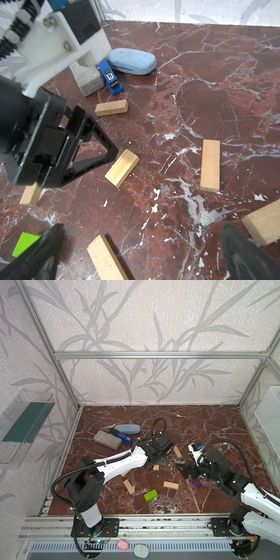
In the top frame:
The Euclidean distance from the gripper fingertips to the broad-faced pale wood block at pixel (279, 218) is 17.7 centimetres.
